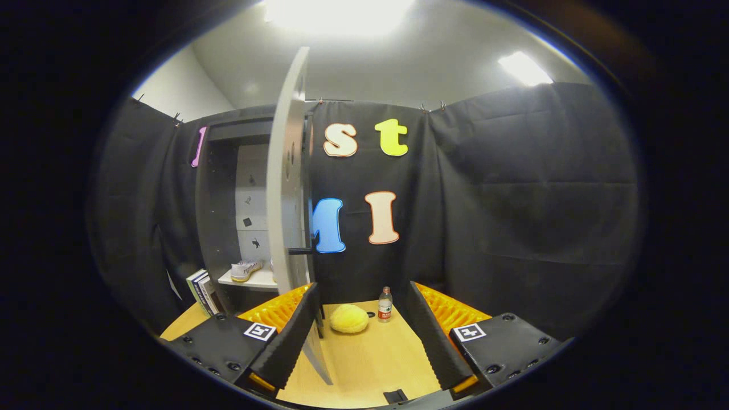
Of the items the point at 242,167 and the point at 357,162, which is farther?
the point at 357,162

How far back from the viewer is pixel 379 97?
129.7cm

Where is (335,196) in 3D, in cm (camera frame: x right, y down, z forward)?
(-18.0, -9.8, 99.1)

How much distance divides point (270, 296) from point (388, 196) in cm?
86.7

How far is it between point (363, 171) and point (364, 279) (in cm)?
70.1

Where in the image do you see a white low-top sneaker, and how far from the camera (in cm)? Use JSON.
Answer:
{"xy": [245, 270], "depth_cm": 51.6}

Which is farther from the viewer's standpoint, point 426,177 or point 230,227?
point 426,177

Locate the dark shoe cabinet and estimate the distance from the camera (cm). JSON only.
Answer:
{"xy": [218, 228], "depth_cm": 53.9}

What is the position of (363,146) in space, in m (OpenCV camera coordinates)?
(-0.032, -0.439, 1.023)

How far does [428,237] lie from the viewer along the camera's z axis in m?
1.014

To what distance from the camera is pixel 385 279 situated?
1.029 m

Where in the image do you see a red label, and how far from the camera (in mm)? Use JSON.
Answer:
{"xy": [384, 315], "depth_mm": 752}

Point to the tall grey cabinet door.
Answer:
[289,188]

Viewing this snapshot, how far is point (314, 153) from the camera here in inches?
37.87

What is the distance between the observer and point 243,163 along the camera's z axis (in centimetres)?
71.8

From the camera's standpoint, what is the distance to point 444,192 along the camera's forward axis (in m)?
0.960

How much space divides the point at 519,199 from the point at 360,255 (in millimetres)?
865

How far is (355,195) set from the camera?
101.1 cm

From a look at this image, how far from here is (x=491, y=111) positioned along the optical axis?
653 mm

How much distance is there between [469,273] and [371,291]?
569 mm

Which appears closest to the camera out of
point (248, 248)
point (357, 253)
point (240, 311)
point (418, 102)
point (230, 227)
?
point (240, 311)
